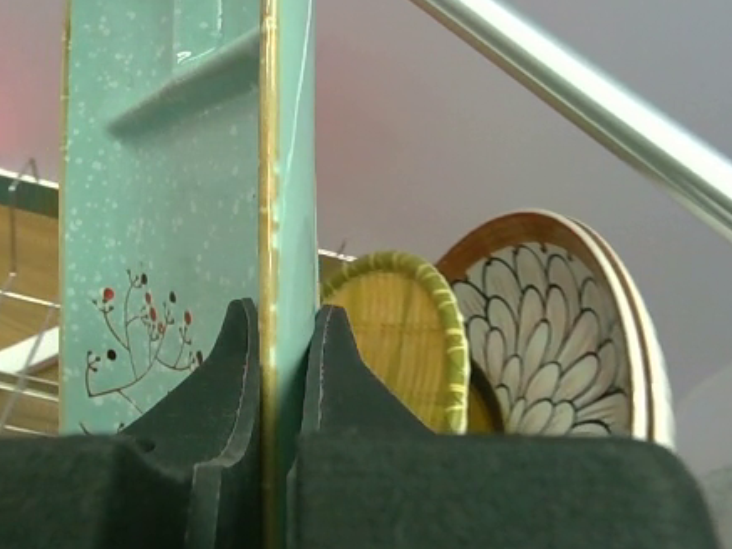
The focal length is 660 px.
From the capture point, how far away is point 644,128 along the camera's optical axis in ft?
0.680

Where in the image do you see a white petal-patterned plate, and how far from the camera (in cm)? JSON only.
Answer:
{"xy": [551, 328], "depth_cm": 28.5}

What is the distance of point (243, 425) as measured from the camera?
0.266ft

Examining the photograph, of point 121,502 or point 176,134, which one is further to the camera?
point 176,134

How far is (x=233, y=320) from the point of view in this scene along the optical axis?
4.97 inches

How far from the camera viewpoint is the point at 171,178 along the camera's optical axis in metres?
0.186

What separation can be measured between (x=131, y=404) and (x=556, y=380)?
16.4 cm

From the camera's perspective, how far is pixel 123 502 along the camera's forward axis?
0.127ft

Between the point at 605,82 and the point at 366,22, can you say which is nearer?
the point at 605,82

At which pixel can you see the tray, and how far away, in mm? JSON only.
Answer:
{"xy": [191, 128], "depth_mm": 179}

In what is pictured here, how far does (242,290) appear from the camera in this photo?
0.539 feet

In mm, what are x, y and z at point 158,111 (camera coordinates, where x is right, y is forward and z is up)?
(-61, 185, 48)

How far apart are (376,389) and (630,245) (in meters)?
0.630

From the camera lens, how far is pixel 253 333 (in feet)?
0.394

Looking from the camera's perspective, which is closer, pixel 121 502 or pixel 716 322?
pixel 121 502

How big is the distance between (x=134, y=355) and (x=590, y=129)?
6.40 inches

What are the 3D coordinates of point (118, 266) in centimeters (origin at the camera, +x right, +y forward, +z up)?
(-7.8, 20.2, 0.2)

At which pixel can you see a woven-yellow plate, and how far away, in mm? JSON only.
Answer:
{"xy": [402, 337], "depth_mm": 282}

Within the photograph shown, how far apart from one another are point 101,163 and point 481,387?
200 millimetres

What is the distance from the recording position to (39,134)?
0.741 m
